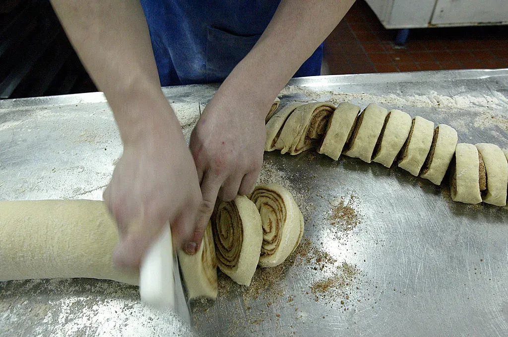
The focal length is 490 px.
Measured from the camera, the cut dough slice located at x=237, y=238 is 0.542 m away.
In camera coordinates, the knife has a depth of 0.387 m.
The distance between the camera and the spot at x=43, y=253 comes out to 0.527 m.
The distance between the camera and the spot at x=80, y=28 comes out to 0.484 m.
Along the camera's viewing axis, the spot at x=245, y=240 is 0.528 m out.
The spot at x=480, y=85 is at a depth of 0.766 m.
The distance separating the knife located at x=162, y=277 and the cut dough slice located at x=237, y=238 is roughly 0.164 m.
